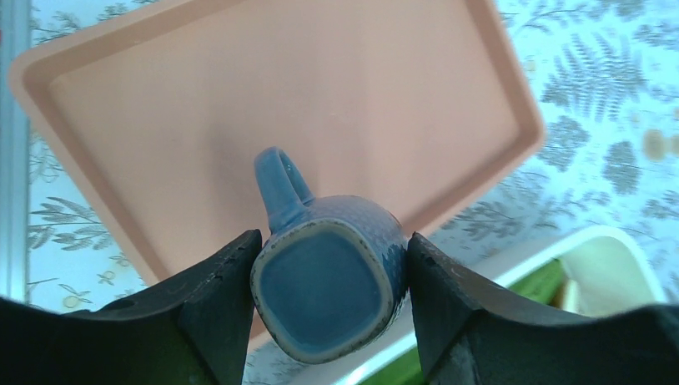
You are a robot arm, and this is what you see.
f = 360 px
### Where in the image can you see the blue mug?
[329, 278]

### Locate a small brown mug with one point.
no small brown mug in view

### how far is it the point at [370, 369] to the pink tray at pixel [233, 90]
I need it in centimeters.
approximately 20.8 centimeters

